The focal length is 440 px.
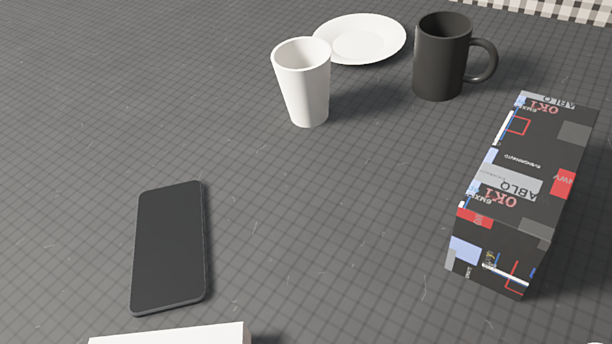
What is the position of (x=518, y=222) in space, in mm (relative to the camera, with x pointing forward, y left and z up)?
(322, -158, -38)

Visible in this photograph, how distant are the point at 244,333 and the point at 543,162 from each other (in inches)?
11.22

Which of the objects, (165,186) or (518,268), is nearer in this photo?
(518,268)

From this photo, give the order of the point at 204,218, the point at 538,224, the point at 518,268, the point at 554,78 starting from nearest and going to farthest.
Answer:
the point at 538,224, the point at 518,268, the point at 204,218, the point at 554,78

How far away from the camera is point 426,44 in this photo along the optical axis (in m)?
0.517

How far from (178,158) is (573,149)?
0.430 meters

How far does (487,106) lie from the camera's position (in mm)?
553

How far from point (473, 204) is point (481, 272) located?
79mm

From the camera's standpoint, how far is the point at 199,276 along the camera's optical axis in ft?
1.392

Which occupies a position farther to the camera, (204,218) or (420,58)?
(420,58)

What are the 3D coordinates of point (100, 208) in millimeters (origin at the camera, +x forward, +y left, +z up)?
(511, 242, -43)

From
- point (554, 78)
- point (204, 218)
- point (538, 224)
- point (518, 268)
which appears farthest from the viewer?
point (554, 78)

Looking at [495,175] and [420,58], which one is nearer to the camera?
[495,175]

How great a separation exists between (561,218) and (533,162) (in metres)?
0.112

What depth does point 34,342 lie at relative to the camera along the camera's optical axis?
407 mm

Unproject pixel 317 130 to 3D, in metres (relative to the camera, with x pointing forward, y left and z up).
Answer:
(0.558, -0.014, 0.053)

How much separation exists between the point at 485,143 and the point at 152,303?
40.1 centimetres

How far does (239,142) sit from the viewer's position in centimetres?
56.0

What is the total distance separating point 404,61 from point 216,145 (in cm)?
29.8

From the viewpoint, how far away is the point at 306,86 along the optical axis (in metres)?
0.506

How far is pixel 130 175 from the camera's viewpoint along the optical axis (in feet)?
1.782

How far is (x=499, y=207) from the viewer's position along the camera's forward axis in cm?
33.3

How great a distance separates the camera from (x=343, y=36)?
695 millimetres
